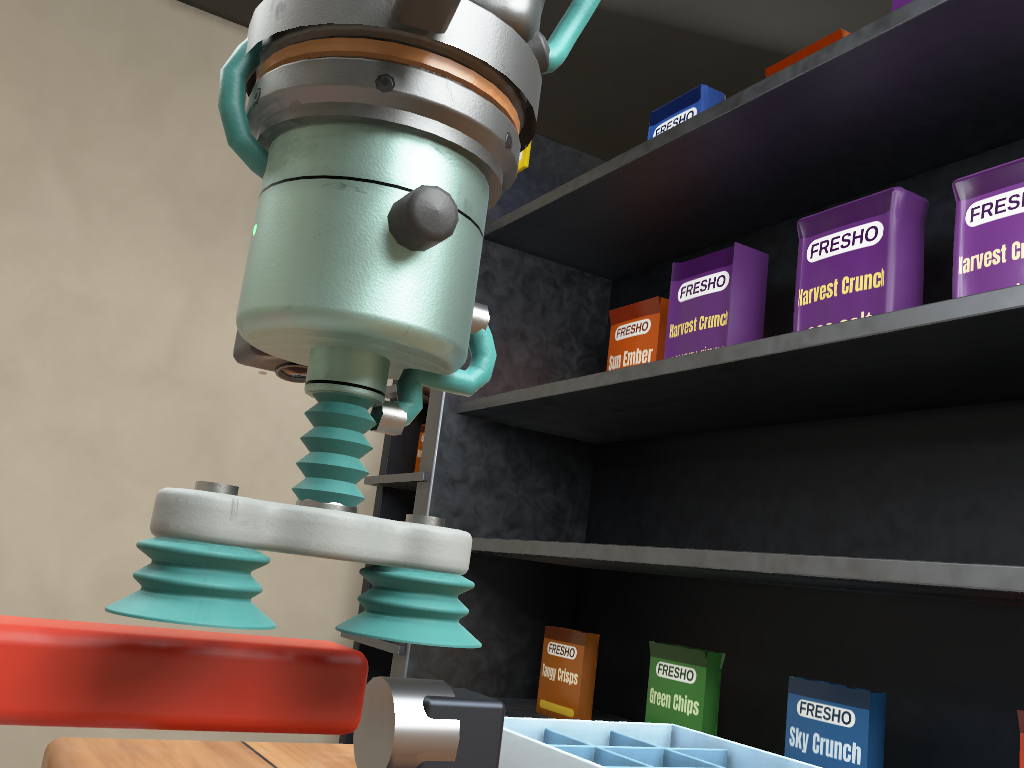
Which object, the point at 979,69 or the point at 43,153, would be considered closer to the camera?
the point at 979,69

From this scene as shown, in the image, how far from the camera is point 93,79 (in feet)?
11.49

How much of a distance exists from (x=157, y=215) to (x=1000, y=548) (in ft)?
9.81

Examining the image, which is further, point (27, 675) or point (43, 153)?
point (43, 153)

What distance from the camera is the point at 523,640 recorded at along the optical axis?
3.24 m

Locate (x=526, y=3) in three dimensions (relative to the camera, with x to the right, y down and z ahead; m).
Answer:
(0.003, -0.087, 0.218)

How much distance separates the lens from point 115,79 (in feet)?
11.62

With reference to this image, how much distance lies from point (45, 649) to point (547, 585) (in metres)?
3.19

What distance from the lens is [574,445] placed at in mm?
3440

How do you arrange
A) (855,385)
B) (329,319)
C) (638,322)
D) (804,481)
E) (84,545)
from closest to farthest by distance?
1. (329,319)
2. (855,385)
3. (804,481)
4. (638,322)
5. (84,545)

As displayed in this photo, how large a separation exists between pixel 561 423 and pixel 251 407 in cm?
127.7

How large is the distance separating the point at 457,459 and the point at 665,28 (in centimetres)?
175.1

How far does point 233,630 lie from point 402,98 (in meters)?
3.62

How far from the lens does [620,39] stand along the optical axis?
3.59 m

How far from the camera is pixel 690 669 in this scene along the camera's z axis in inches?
94.94

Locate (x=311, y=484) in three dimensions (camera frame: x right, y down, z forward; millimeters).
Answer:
(-43, 21, 202)

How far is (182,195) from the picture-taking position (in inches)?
142.47

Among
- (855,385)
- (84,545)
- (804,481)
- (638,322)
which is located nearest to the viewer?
(855,385)

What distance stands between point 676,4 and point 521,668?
2.36 meters

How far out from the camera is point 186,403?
11.612 ft

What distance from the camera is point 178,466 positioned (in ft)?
11.48

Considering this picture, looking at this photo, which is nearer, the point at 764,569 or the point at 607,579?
the point at 764,569

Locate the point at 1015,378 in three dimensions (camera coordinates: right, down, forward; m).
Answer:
(1.028, -0.011, 1.941)
